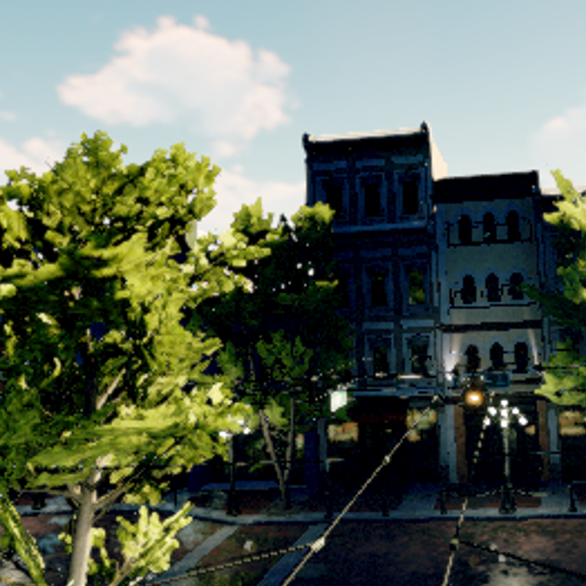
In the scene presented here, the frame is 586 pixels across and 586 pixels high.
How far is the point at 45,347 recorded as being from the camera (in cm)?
1079

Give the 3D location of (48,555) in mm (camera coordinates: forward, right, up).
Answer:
(25165, -7398, -8285)

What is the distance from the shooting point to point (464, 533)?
22375 mm

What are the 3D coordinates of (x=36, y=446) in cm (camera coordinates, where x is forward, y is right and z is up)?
(1062, -329, -204)

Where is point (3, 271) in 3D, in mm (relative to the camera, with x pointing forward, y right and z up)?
(10289, -3641, 302)

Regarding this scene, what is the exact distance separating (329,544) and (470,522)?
185 inches

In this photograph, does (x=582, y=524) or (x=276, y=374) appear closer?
(x=582, y=524)

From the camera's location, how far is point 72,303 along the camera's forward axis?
37.0 ft

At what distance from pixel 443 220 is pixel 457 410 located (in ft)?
25.3

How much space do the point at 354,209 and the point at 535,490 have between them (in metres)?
13.2

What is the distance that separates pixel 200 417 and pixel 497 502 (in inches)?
670

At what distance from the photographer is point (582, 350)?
87.6 ft

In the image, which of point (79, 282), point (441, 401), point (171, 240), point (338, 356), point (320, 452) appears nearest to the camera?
point (79, 282)

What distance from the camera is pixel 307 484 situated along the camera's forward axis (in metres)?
29.8

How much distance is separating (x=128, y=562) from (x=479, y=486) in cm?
1703

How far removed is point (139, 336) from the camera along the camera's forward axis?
10.9m

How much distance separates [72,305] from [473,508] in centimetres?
1774

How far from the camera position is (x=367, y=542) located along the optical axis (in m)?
22.7

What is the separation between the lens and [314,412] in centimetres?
2730

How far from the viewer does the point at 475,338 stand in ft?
92.6

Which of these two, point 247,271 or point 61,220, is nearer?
point 61,220

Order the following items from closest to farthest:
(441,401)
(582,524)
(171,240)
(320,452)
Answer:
(171,240) → (582,524) → (441,401) → (320,452)
